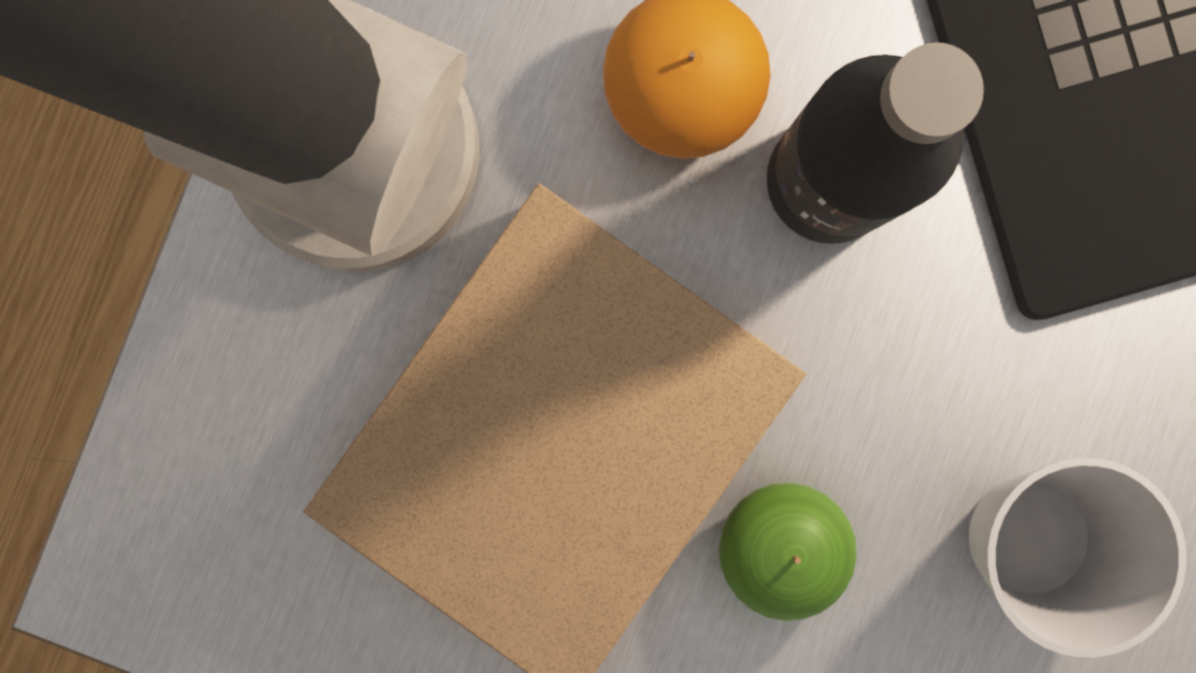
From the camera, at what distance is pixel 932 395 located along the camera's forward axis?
747mm

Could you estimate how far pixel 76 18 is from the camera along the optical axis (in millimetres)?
301

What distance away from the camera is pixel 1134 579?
0.691m

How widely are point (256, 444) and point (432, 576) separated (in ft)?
0.380

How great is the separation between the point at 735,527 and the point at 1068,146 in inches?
9.10

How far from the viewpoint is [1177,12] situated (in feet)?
2.428

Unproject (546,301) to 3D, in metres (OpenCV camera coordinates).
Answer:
(-0.022, -0.015, 0.692)

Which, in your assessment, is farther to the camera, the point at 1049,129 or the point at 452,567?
the point at 1049,129

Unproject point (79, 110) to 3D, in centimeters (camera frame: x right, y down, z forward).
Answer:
(-46.2, -20.1, 145.0)

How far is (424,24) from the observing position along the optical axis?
75.1cm

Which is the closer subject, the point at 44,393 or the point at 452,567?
the point at 452,567

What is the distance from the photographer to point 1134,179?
2.421ft

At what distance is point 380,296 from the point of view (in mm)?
748

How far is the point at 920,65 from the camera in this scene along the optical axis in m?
0.519

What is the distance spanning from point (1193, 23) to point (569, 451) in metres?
0.344

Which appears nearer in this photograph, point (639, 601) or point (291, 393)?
point (639, 601)

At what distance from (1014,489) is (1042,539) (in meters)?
0.093
